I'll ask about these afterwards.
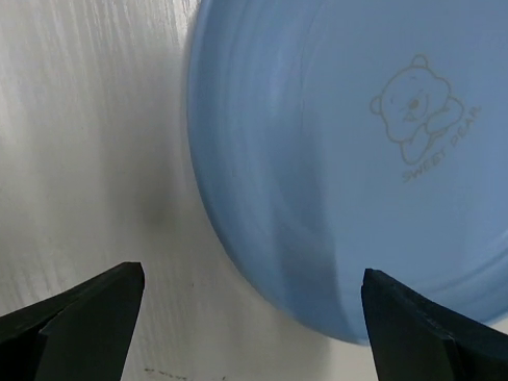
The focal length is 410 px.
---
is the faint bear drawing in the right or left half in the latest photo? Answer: right
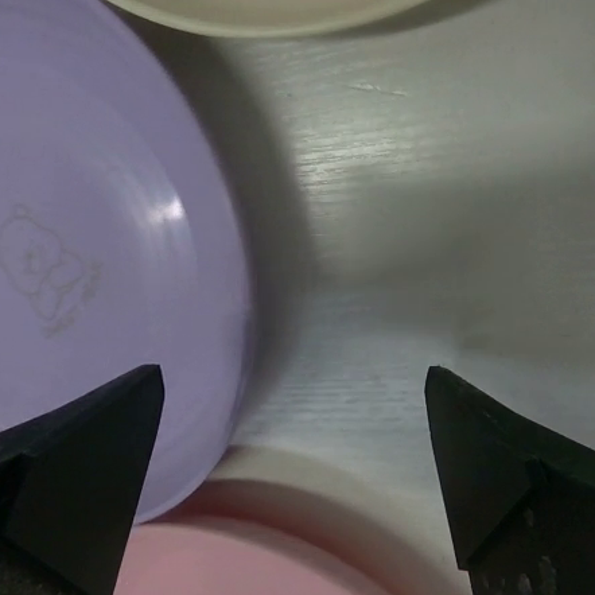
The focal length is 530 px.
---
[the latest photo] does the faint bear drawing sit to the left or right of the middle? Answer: left
